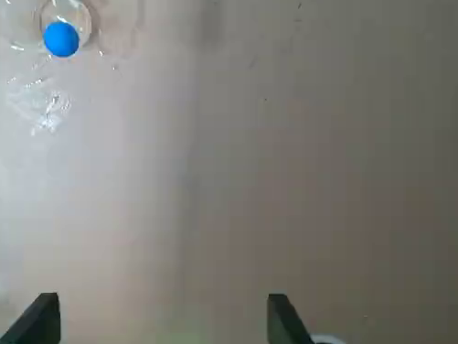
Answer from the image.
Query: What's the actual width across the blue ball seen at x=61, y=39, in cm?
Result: That'd be about 3.4 cm.
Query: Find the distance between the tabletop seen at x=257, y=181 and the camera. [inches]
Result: It's roughly 22.3 in from the lens.
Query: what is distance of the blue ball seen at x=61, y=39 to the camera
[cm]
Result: The camera is 34.8 cm from the blue ball seen at x=61, y=39.
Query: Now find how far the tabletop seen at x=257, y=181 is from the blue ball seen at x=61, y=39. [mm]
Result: I'd say 353 mm.
